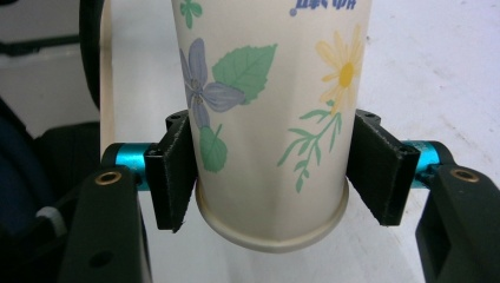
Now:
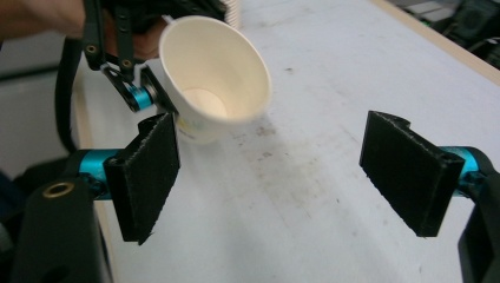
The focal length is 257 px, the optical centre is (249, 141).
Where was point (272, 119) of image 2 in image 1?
hidden
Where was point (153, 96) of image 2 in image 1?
moved
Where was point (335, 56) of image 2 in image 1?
[428, 25]
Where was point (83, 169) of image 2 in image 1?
on the gripper
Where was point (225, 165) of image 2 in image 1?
hidden
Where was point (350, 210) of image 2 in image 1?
hidden
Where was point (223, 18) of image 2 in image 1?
out of view
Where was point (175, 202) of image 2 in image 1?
hidden
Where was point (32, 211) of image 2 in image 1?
on the gripper
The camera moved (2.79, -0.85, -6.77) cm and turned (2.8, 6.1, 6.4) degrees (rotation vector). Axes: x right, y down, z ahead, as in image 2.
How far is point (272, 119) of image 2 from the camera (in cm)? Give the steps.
Same point in image 1: hidden, so can't triangulate
Estimated depth ≈ 30.2 cm
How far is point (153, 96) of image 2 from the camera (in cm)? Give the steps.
Same point in image 1: it moved, so can't triangulate
Estimated depth ≈ 17.8 cm
